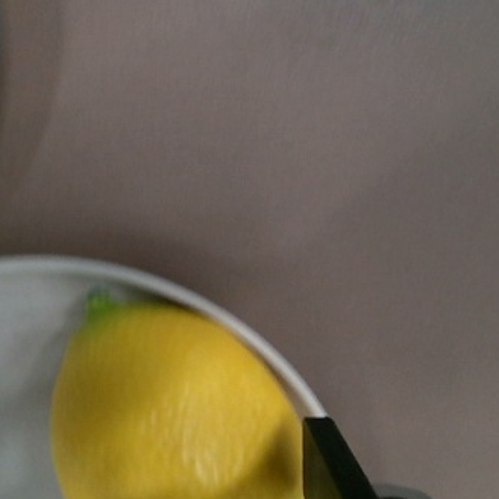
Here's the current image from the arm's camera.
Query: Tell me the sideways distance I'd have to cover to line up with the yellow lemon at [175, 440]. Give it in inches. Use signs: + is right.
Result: +0.5
